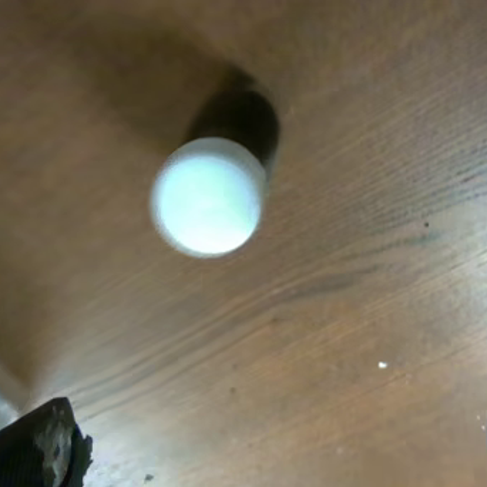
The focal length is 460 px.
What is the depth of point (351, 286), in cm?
25.7
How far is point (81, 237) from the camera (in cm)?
24.8
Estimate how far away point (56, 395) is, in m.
0.293
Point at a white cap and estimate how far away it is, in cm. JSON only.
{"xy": [210, 182], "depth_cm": 11.9}
